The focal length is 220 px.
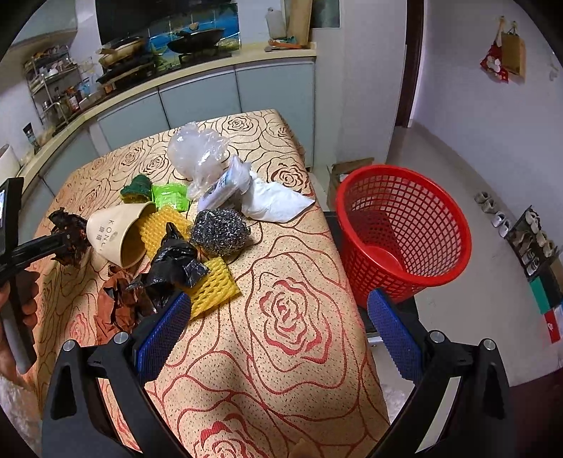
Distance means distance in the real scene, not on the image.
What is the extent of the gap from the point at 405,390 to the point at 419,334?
88.5 cm

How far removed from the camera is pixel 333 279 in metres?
0.196

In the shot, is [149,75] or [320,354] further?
[149,75]

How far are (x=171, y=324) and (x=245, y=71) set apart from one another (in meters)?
1.037

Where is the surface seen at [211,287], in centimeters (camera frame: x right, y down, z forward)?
(-6.0, 5.0, 17.7)

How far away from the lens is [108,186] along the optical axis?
33.1 cm

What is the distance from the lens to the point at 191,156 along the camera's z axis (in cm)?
26.4

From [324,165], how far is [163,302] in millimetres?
1126

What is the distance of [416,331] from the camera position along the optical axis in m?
0.068

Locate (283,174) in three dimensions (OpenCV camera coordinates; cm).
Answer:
(0.2, -7.6, 29.8)

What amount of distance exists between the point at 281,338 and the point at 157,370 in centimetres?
11.8

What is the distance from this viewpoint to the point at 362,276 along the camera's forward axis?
267 mm

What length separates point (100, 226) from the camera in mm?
202

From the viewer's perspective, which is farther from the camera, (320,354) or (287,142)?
(287,142)

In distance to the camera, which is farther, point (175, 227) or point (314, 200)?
point (314, 200)

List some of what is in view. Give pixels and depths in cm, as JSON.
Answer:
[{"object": "table", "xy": [281, 406], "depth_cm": 12.7}, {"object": "red basket", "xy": [405, 225], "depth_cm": 36.2}]

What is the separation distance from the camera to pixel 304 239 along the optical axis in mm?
227

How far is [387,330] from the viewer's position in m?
0.085
